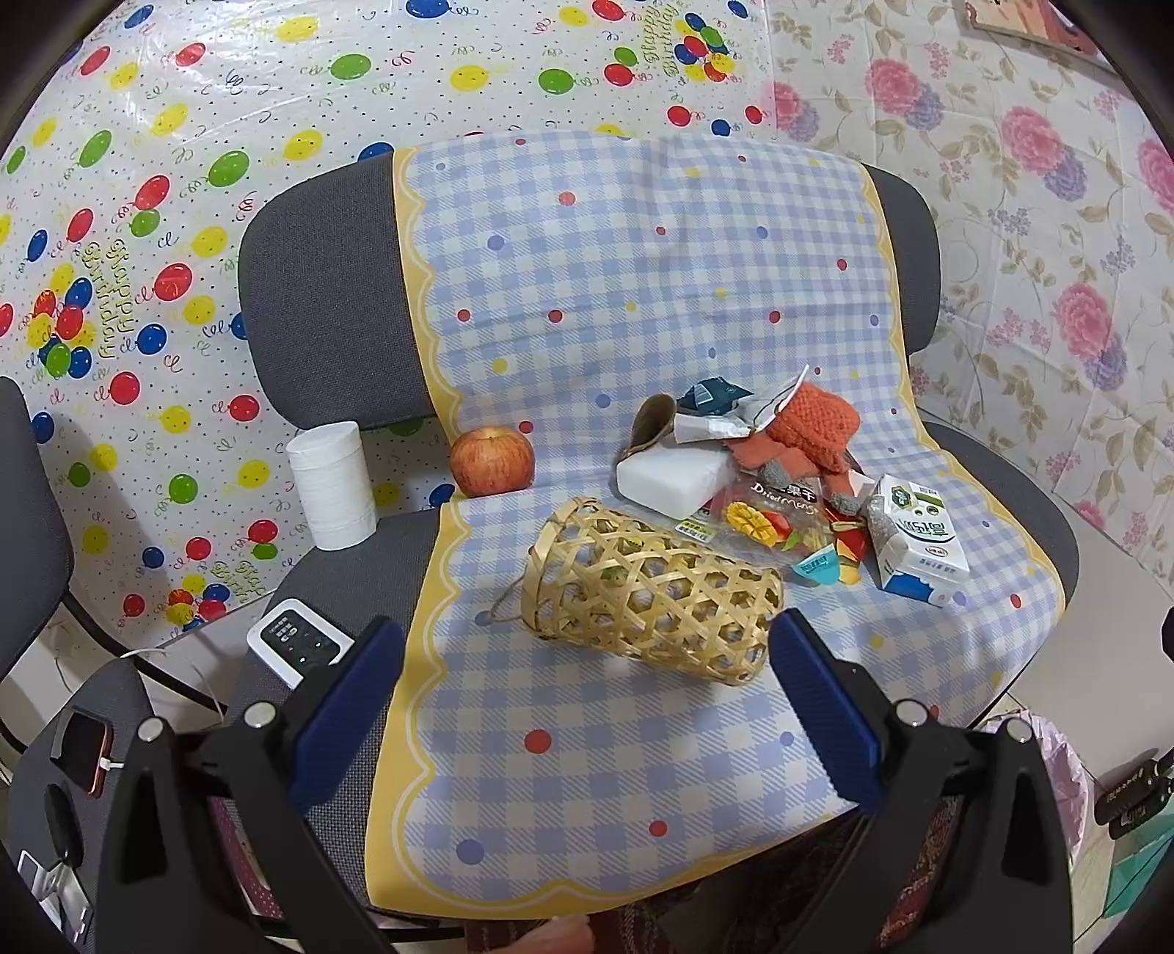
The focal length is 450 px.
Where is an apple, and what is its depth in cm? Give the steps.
Position in the image: (491, 459)
Opposite edges: (451, 466), (533, 453)
Span in pixels = √((533 - 451)² + (466 - 453)²) = 83 px
True span ≈ 7.9 cm
Distance = focal length × true span / span in pixels = 450 × 7.9 / 83 = 42.8 cm
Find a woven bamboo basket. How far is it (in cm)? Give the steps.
Position in the image: (617, 584)
Opposite edges: (635, 657), (667, 532)
Span in pixels = √((667 - 635)² + (657 - 532)²) = 129 px
True span ≈ 7.1 cm
Distance = focal length × true span / span in pixels = 450 × 7.1 / 129 = 24.8 cm
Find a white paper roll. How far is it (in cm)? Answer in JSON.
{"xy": [328, 461], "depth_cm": 34.6}
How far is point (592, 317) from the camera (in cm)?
39.4
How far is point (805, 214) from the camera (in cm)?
40.6
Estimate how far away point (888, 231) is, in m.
0.413
